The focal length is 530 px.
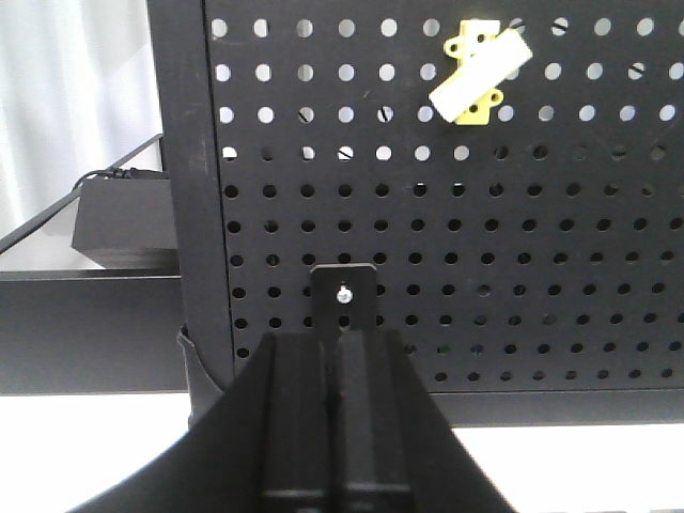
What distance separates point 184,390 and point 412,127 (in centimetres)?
19.1

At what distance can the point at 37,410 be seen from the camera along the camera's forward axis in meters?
0.285

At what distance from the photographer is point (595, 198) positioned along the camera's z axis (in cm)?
22.2

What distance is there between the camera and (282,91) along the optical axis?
20.5cm

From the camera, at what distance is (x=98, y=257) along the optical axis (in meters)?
0.281

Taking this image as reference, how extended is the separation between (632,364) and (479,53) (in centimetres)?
17.0

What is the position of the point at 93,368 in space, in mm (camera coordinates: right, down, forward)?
(-128, 73, 287)

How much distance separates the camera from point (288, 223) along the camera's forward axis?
0.225 meters

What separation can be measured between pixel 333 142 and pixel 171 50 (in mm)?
70

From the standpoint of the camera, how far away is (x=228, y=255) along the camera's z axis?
230 millimetres

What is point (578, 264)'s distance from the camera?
0.234 meters

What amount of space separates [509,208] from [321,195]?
8.0 cm

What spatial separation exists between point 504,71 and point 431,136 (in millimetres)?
38

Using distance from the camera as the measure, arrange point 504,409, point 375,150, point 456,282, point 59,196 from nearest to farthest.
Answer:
1. point 375,150
2. point 456,282
3. point 504,409
4. point 59,196

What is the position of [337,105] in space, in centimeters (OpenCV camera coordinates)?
(0.3, -5.0, 20.7)

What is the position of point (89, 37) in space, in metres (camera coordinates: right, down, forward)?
(-0.388, -0.316, 0.857)

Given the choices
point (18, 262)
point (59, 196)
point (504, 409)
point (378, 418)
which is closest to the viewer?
point (378, 418)

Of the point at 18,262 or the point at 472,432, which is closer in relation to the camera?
the point at 472,432

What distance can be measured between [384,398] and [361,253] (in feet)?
0.483

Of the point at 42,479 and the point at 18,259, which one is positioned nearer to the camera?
the point at 42,479

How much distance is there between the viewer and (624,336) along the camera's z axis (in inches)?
9.79

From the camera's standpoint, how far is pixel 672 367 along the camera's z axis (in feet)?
0.841
